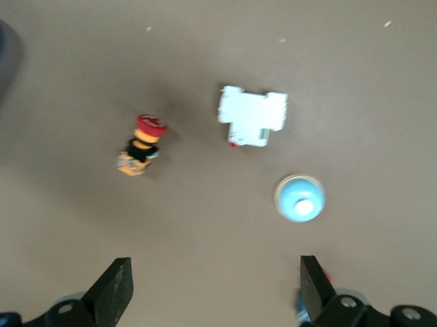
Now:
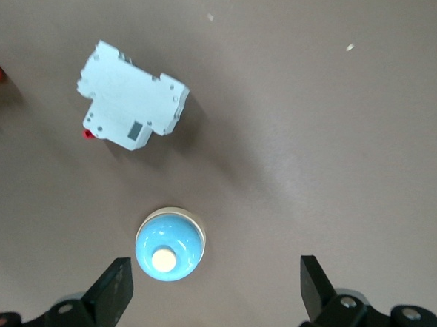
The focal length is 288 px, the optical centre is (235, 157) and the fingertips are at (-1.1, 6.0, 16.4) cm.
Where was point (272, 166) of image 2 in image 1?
[352, 125]
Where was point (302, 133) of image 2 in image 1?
[367, 97]
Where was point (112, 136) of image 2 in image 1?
[249, 141]
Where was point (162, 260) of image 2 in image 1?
[303, 208]
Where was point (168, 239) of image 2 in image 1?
[300, 194]
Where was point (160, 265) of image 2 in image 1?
[302, 211]
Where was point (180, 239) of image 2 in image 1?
[307, 193]
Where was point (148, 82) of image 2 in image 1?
[262, 100]
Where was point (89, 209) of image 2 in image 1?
[239, 191]
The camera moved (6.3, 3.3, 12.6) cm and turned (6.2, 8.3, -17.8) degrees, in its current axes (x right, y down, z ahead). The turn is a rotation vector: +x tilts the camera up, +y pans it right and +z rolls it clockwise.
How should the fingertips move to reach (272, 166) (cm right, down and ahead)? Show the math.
In image 1: (352, 125)
Lens distortion: small
With the camera's turn undone = (352, 125) rotated by (-6.2, -8.3, 17.8) degrees = (306, 186)
Shift in x = 306 - 272 = 34 px
Pixels from centre = 306 - 235 = 71 px
Depth = (focal length * move right - pixels from centre * move ahead) / shift = (288 * 6.3 - 71 * 12.6) / 34 = (1814.4 - 894.6) / 34 = 919.8 / 34 = 27.1 cm
Right of the camera = (x - centre x) * depth / focal length = (272 - 235) * 27.1 / 288 = 3.5 cm
Down from the camera = (y - centre y) * depth / focal length = (166 - 157) * 27.1 / 288 = 0.8 cm
From the fingertips = (right, down, depth) - fingertips = (3.5, 0.8, 27.1) - (-1.1, 6.0, 16.4) = (4.6, -5.2, 10.7) cm
Is that point where the fingertips would close? no
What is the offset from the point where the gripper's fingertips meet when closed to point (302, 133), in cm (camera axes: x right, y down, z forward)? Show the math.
In image 1: (367, 97)
Lens distortion: small
With the camera's turn undone = (367, 97) rotated by (-6.2, -8.3, 17.8) degrees = (325, 165)
Shift in y = 165 - 133 = 32 px
Pixels from centre = 165 - 157 = 8 px
Depth = (focal length * move down - pixels from centre * move ahead) / shift = (288 * 3.3 - 8 * 12.6) / 32 = (950.4 - 100.8) / 32 = 849.6 / 32 = 26.6 cm
Right of the camera = (x - centre x) * depth / focal length = (302 - 235) * 26.6 / 288 = 6.2 cm
Down from the camera = (y - centre y) * depth / focal length = (133 - 157) * 26.6 / 288 = -2.2 cm
From the fingertips = (right, down, depth) - fingertips = (6.2, -2.2, 26.6) - (-1.1, 6.0, 16.4) = (7.3, -8.2, 10.2) cm
Is that point where the fingertips would close? no
